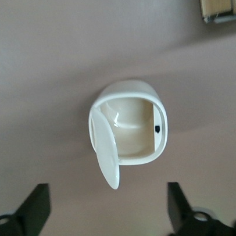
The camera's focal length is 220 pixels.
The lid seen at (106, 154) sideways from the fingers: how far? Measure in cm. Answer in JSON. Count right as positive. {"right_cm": -2.3}
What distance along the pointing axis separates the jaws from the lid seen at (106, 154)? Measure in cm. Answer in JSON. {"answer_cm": 22.1}
